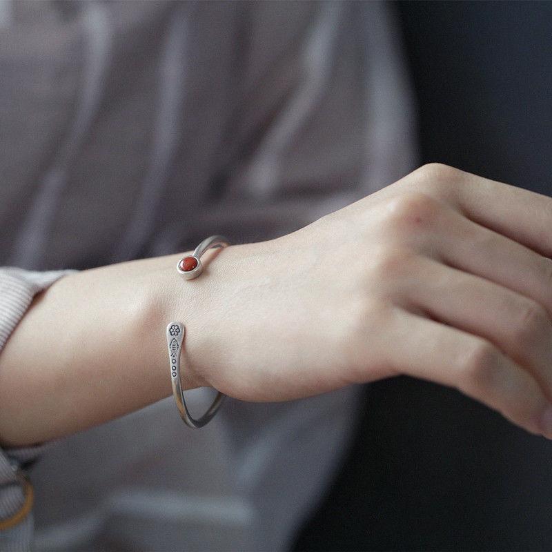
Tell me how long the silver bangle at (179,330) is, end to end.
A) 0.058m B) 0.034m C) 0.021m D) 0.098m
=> A
